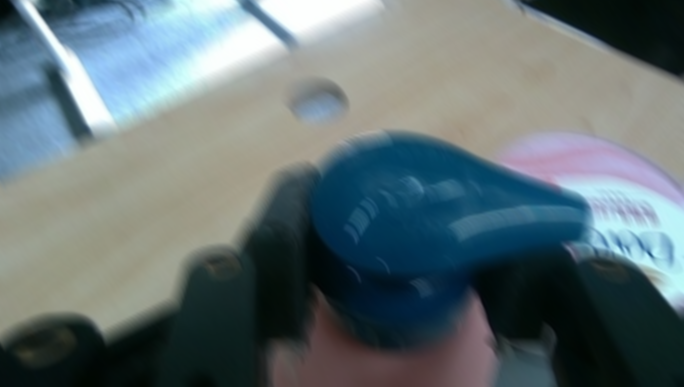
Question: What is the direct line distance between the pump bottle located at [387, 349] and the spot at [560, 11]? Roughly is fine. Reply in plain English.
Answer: The pump bottle located at [387, 349] and the spot at [560, 11] are 1.35 meters apart.

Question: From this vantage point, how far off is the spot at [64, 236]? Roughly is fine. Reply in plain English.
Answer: Seen from the camera, the spot at [64, 236] lies at a depth of 0.26 meters.

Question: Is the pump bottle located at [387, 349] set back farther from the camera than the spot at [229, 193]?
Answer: Nope.

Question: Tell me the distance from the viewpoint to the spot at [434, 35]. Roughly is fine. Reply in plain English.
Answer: The spot at [434, 35] appears at a camera distance of 0.38 meters.

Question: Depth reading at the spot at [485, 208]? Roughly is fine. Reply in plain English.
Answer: Looking through the camera, the spot at [485, 208] is about 0.08 meters away.

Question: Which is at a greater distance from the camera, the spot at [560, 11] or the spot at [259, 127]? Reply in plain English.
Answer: Of the spot at [560, 11] and the spot at [259, 127], the one sitting further away is the spot at [560, 11].

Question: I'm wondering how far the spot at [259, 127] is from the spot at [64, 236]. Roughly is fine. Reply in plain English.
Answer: The spot at [64, 236] and the spot at [259, 127] are 0.15 meters apart.

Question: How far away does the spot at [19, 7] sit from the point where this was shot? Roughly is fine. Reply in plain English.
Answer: The estimated depth of the spot at [19, 7] from the camera is 1.16 meters.

